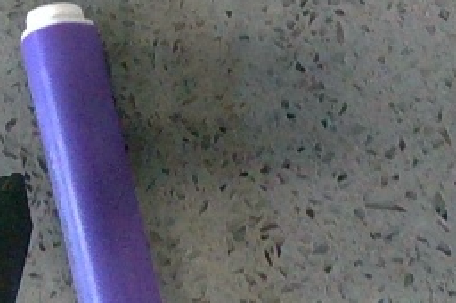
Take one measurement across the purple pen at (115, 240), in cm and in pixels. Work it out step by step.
Real size: about 1.5 cm
Edges: (68, 252), (145, 234)
Size in the image = sqrt((145 - 68)^2 + (252 - 234)^2) = 79 px
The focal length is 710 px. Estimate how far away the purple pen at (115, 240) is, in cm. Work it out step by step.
Distance = focal length * real size / size in the image = 710 * 1.5 / 79 = 13.5 cm
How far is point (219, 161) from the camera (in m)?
0.15
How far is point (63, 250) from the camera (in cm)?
14.6
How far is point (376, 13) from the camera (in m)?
0.16
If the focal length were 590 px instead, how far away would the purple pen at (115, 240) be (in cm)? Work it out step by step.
Distance = focal length * real size / size in the image = 590 * 1.5 / 79 = 11.2 cm
